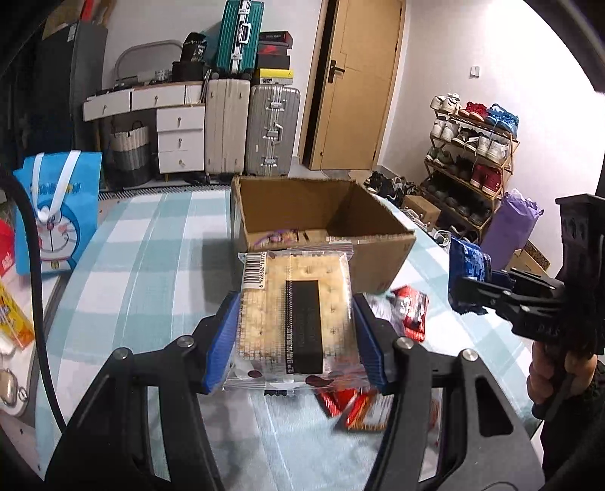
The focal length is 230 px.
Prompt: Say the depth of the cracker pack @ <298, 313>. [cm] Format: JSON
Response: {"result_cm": 11.4}

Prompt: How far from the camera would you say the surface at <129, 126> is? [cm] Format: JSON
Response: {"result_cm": 140.9}

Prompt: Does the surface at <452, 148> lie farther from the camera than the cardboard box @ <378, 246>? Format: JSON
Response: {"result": true}

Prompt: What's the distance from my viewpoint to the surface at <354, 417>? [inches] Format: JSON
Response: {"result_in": 6.8}

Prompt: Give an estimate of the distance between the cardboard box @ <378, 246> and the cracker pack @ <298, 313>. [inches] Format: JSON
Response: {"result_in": 6.7}

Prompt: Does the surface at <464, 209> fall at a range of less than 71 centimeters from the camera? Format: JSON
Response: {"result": false}

